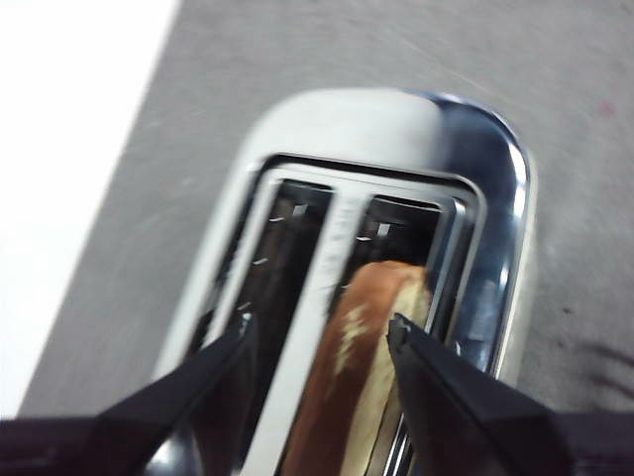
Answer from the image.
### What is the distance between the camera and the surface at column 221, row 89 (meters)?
0.539

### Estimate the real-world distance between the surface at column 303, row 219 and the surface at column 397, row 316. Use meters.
0.130

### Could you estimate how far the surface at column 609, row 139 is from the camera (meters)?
0.347

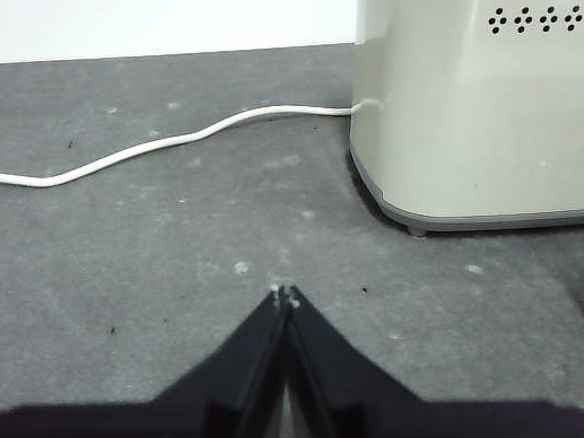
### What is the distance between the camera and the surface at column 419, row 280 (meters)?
0.320

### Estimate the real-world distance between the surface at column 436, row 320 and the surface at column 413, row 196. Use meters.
0.081

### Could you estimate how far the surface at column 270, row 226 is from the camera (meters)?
0.370

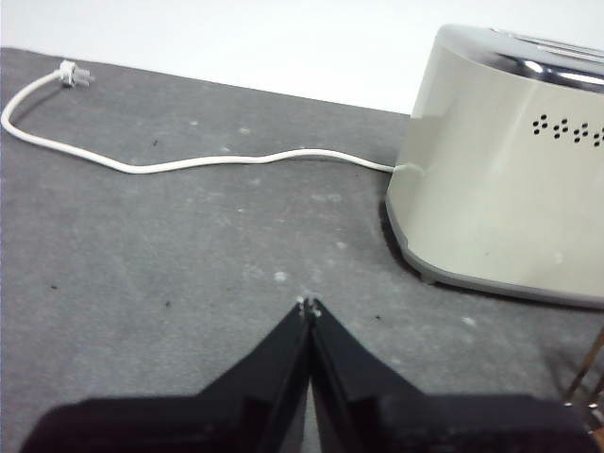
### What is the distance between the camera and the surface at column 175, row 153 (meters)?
0.477

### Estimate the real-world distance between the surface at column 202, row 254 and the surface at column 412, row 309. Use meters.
0.168

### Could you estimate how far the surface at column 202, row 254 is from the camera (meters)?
0.337

